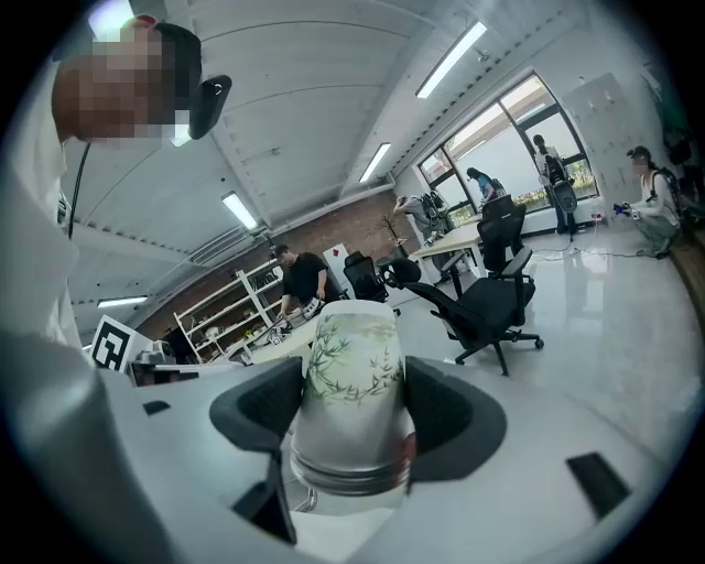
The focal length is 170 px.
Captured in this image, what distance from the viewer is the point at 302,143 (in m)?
1.871

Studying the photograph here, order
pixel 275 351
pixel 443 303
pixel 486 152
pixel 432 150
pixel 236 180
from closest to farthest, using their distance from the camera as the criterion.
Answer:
1. pixel 443 303
2. pixel 275 351
3. pixel 236 180
4. pixel 486 152
5. pixel 432 150

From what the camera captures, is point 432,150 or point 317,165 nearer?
point 317,165

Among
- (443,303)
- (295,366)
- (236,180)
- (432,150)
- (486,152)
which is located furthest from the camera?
(432,150)

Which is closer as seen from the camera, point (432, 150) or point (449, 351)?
point (449, 351)

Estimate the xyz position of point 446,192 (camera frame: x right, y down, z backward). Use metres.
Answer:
(2.353, -2.172, -3.526)

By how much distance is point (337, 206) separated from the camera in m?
3.919

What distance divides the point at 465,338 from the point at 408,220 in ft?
14.611

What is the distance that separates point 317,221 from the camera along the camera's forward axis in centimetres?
396.2

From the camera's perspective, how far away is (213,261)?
2.940 meters

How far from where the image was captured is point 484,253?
137.0 centimetres

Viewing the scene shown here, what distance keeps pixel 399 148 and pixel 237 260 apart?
447.7 cm

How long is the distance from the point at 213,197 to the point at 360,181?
9.015ft

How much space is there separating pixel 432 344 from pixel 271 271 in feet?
10.749

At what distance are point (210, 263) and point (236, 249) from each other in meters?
0.649

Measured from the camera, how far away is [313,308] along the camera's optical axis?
64.27 inches

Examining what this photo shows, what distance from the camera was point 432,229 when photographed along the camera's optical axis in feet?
7.556

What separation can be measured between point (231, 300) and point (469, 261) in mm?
5000

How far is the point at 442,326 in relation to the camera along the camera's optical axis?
162.2 cm

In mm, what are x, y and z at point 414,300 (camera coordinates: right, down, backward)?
(1019, 336, -2589)

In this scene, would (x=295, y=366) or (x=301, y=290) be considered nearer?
(x=295, y=366)

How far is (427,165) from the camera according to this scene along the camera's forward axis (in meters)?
3.506

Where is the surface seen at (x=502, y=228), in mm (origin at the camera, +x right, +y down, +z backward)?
(1316, -445, -1120)
